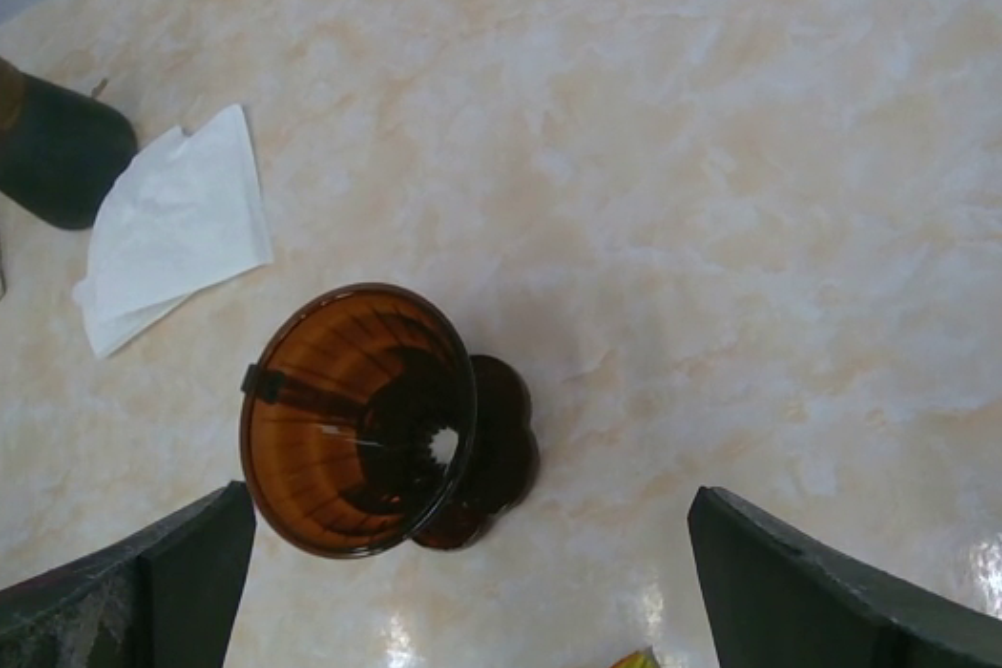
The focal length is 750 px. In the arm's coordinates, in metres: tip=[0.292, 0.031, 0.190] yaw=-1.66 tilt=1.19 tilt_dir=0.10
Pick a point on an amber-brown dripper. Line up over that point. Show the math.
Amber-brown dripper: at (386, 438)
Going straight down, the gripper lands at: (662, 558)
Offset right in the image ≈ -0.124 m
Offset up in the image ≈ 0.058 m
Image right, in the arm's axes = (cos(yaw), sin(yaw)) = (cos(-1.66), sin(-1.66)) = (-0.089, -0.996)
Image up, in the arm's axes = (-sin(yaw), cos(yaw)) = (0.996, -0.089)
Move = offset right × image right + offset up × image up = -0.124 × (-0.089, -0.996) + 0.058 × (0.996, -0.089) = (0.069, 0.118) m
Target = tip + move = (0.292, 0.031) + (0.069, 0.118) = (0.361, 0.149) m
Length of the move = √(0.069² + 0.118²) = 0.137 m
Lined up to begin with (within 0.02 m)? 0.137 ≥ 0.02, so no
